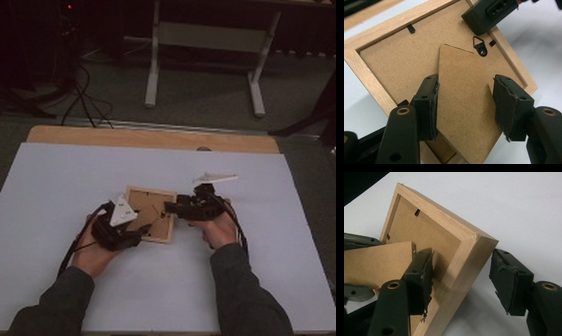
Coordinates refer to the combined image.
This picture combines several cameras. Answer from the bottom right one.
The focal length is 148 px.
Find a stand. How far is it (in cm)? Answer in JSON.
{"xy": [373, 262], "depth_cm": 12.7}
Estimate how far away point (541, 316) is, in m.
0.061
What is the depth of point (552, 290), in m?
0.064
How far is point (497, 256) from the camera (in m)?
0.095
